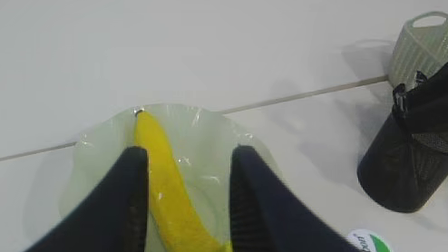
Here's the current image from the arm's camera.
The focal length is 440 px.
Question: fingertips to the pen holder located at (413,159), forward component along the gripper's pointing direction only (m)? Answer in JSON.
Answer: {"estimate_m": 0.295}

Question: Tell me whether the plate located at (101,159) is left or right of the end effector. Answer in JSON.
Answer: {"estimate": "left"}

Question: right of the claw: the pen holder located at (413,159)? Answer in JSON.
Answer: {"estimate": true}

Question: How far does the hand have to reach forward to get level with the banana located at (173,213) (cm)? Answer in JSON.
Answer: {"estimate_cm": 23.8}

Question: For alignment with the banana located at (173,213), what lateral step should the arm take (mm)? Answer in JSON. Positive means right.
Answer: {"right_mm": -12}

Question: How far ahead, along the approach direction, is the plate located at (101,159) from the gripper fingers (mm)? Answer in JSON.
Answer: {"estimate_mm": 288}

